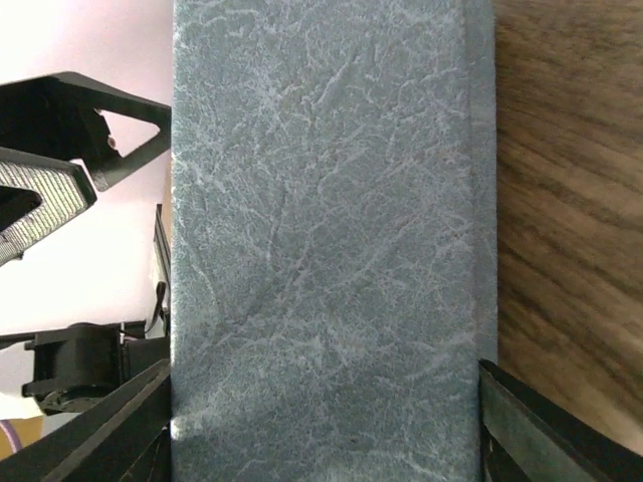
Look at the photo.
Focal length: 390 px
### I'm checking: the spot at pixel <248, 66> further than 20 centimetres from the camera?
No

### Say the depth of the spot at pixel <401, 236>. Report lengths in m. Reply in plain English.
The spot at pixel <401, 236> appears at a camera distance of 0.084 metres.

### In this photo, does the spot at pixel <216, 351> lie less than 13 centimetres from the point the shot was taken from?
Yes

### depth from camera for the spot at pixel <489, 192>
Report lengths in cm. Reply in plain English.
The z-distance from the camera to the spot at pixel <489, 192> is 9.6 centimetres.

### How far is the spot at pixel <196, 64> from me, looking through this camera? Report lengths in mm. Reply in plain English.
Seen from the camera, the spot at pixel <196, 64> lies at a depth of 84 millimetres.

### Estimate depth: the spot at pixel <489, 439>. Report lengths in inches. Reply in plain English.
The spot at pixel <489, 439> appears at a camera distance of 3.4 inches.

